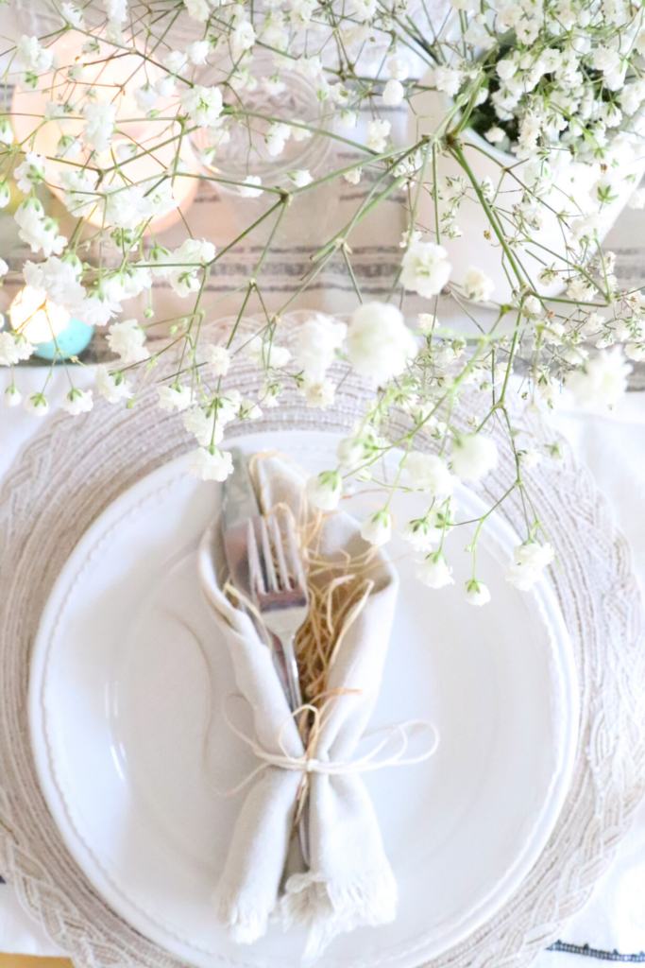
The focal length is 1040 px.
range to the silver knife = 50.9 cm
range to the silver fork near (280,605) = 50.7 cm
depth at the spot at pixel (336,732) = 49.9 cm
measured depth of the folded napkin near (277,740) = 50.0 cm
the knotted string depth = 50.4 cm
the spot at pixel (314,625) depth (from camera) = 52.3 cm
